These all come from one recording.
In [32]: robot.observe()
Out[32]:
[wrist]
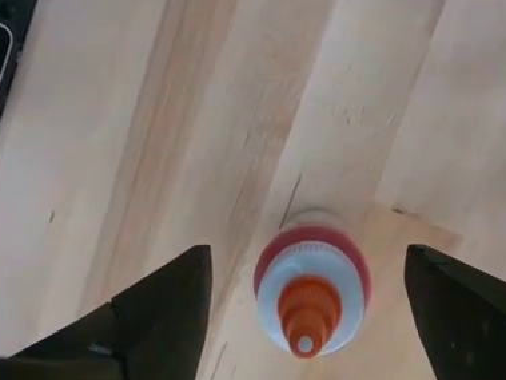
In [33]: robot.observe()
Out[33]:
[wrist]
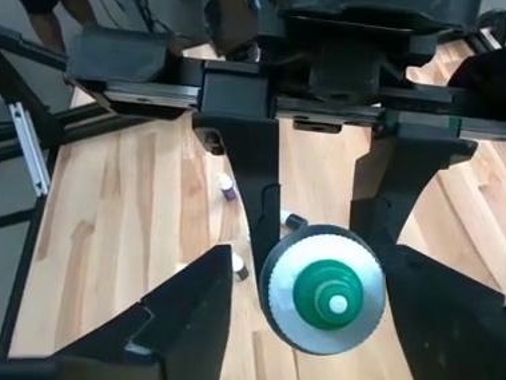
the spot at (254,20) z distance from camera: 62.6 centimeters
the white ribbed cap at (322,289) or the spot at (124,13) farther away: the spot at (124,13)
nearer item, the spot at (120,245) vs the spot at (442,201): the spot at (442,201)
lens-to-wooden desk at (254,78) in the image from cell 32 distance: 20.4 centimeters
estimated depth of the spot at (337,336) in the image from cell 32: 10.5 centimeters
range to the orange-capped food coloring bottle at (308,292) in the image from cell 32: 10.1 centimeters
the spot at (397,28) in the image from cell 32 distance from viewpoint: 19.2 centimeters
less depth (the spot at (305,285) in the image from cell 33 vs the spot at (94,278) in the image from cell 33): the spot at (305,285) in the image from cell 33
